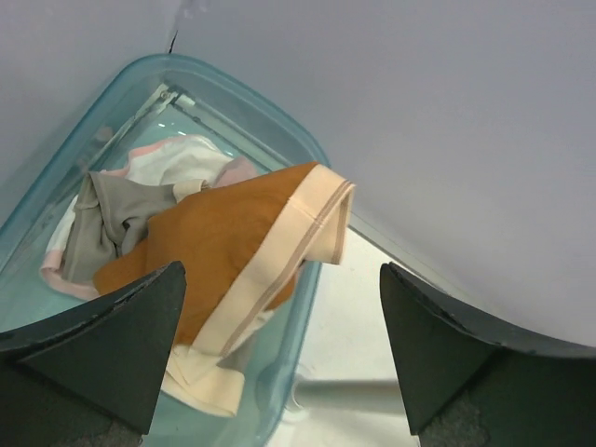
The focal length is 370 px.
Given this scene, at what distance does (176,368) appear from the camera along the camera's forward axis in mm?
314

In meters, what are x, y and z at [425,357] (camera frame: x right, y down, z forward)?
(0.035, 0.035, 0.098)

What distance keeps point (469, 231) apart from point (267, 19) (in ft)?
1.16

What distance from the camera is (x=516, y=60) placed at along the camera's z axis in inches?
11.89

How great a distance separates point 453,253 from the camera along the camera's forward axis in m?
0.53

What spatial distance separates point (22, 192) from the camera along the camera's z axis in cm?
28.6

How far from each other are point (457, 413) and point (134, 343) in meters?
0.08

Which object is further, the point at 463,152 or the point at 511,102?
the point at 463,152

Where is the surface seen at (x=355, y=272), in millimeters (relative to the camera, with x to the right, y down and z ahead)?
(80, 60, 496)

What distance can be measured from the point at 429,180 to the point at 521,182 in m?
0.10

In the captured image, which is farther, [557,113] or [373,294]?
[373,294]

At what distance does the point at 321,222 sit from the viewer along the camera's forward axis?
0.30m

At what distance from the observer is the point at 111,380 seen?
8.9cm

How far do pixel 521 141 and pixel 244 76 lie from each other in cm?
30.1

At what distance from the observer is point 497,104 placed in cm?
33.7

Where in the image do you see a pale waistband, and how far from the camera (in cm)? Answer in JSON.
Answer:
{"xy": [272, 259], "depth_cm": 29.2}

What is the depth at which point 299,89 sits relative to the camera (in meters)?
0.41

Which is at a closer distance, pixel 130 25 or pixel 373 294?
pixel 130 25
